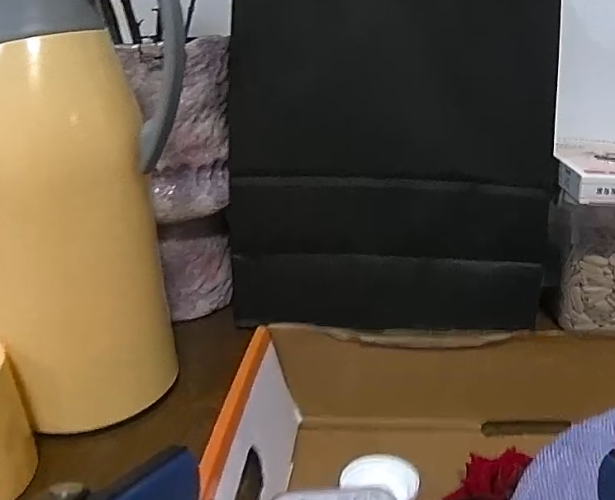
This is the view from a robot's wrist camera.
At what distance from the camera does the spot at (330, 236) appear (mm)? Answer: 489 mm
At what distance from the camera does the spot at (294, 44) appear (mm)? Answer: 451 mm
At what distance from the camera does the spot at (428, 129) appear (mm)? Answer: 452 mm
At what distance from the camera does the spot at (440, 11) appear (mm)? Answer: 423 mm
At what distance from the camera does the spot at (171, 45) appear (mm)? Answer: 338 mm
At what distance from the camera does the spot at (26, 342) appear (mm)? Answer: 352 mm
